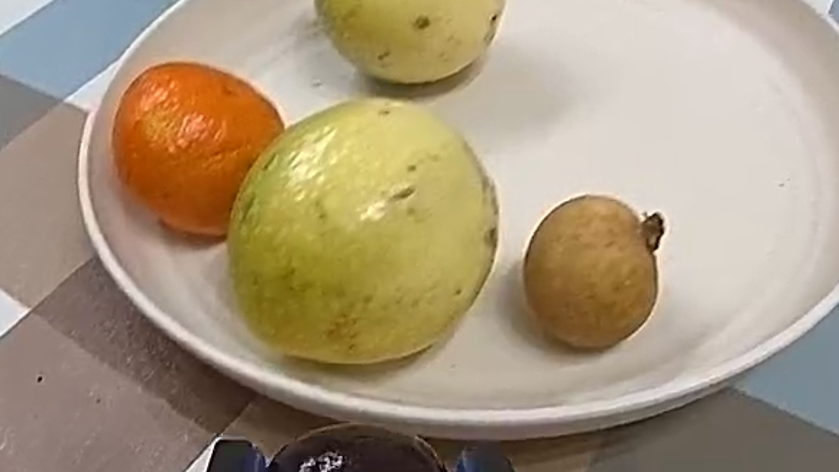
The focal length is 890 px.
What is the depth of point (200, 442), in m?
0.212
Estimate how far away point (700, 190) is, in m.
0.245
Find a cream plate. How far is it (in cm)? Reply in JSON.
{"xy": [648, 71], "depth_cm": 28.5}
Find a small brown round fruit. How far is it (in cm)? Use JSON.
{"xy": [592, 280], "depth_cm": 19.0}
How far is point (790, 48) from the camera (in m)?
0.263
